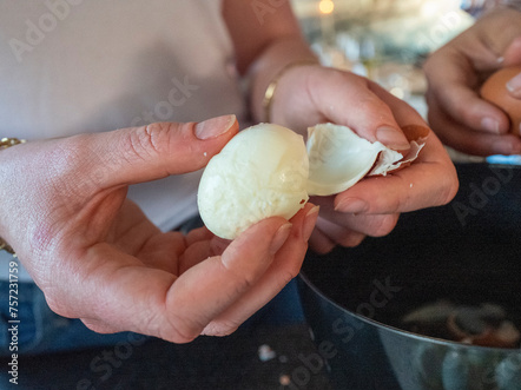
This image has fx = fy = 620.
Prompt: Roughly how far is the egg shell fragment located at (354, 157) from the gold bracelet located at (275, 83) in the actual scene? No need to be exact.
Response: Just about 92 millimeters.

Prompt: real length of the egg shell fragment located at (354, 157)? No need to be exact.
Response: That's around 50 millimeters.

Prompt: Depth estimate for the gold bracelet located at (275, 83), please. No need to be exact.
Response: Its depth is about 336 millimeters.

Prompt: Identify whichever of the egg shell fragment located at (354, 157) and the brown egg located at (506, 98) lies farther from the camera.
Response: The more distant is the brown egg.

